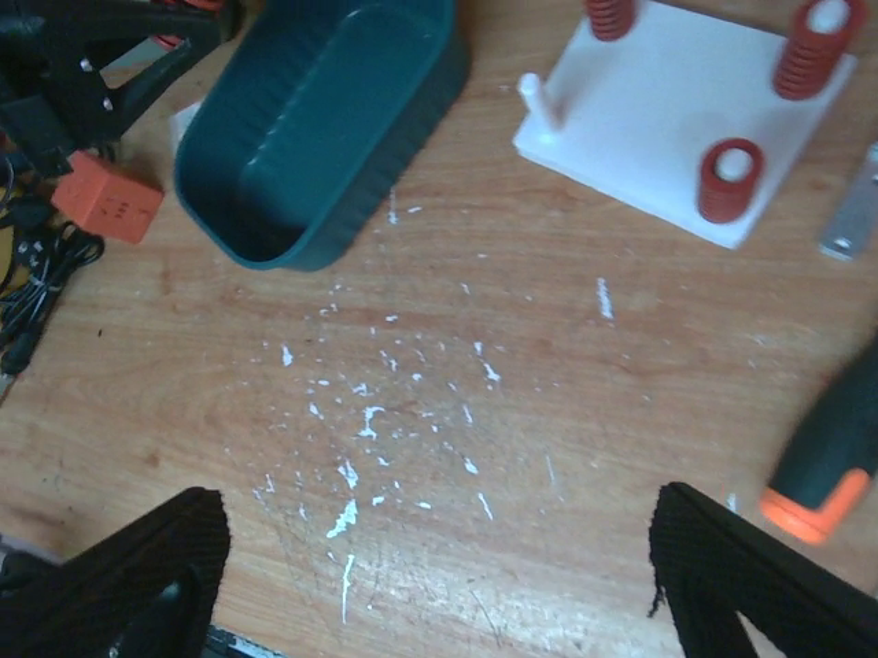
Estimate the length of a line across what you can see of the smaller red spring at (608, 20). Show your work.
True size ≈ 2.8 cm
Opposite edges: (590, 20), (634, 20)
Size in the image = 634 - 590 = 44 px
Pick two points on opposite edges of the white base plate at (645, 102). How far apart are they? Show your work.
True size ≈ 15.9 cm
Opposite edges: (565, 51), (797, 156)
Size in the image = √((797 - 565)² + (156 - 51)²) = 255 px
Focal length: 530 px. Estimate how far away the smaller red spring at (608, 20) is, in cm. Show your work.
Depth = focal length × true size / size in the image = 530 × 2.8 / 44 = 33.7 cm
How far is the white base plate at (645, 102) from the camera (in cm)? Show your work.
Depth = focal length × true size / size in the image = 530 × 15.9 / 255 = 33.0 cm
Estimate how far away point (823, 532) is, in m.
0.26
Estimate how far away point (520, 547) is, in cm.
34.7
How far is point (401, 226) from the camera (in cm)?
41.3
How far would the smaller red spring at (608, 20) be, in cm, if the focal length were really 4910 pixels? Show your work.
Depth = focal length × true size / size in the image = 4910 × 2.8 / 44 = 312.5 cm
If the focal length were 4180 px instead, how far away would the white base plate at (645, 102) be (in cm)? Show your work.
Depth = focal length × true size / size in the image = 4180 × 15.9 / 255 = 260.6 cm
